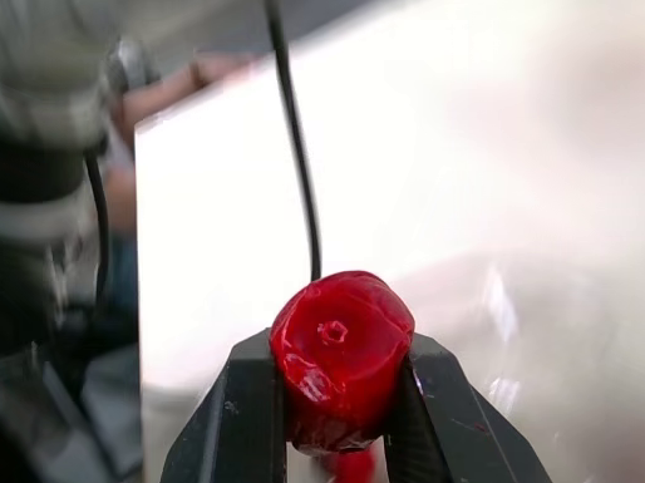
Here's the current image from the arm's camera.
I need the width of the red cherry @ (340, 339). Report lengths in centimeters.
2.0cm.
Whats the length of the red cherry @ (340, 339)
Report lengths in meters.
0.028m.
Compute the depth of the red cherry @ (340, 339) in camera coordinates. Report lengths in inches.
3.0in.
